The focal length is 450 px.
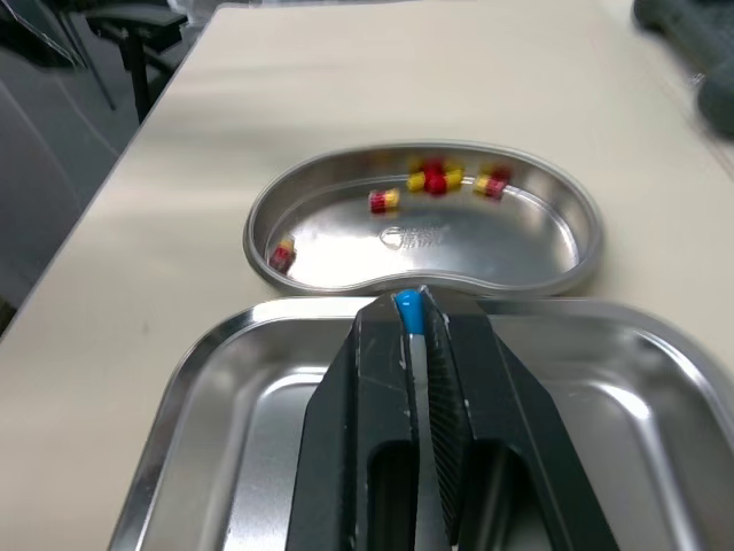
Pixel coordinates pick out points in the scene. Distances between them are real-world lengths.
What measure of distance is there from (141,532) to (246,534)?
3.5 centimetres

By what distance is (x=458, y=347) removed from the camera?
0.235 ft

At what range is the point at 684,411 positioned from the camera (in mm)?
159

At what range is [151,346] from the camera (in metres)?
0.205

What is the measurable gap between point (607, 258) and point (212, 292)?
0.658ft

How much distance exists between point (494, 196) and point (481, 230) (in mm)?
30

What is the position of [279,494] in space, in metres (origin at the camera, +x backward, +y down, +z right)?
(-0.164, 0.080, -0.032)

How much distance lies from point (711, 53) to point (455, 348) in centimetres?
35.1

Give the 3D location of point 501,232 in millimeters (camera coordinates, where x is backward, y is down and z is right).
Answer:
(-246, -24, 75)

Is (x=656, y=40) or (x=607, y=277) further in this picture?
(x=656, y=40)

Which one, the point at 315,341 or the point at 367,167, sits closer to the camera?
the point at 315,341

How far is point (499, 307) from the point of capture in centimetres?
18.4

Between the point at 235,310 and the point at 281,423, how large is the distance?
0.062m

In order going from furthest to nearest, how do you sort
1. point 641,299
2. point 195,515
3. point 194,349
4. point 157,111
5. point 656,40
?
1. point 656,40
2. point 157,111
3. point 641,299
4. point 194,349
5. point 195,515

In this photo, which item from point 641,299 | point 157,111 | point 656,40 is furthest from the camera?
point 656,40

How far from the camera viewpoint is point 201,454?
0.163 metres

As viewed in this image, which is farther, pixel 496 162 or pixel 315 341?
pixel 496 162

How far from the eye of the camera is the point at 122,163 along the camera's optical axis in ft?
1.024

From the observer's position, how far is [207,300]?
221mm

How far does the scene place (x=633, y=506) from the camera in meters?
0.154

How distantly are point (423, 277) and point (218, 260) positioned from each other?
0.110m

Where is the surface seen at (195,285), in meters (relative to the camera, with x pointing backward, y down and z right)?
(-0.228, 0.005, -0.087)

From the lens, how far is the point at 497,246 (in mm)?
240
